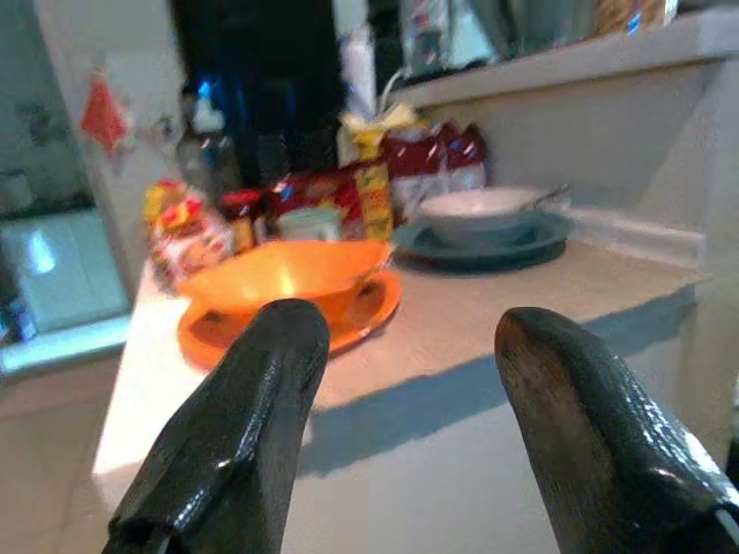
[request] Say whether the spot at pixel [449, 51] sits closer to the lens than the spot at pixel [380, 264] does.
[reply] No.
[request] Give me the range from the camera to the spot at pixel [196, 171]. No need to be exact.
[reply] About 716 mm.
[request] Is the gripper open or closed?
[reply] The gripper is open.
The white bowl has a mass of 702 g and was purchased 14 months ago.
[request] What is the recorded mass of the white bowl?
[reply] 702 g
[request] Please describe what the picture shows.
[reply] Two dark gripper fingers point towards a counter that holds an orange bowl on an orange plate, a white bowl on a dark teal plate, and several colourful packages and containers towards the back.
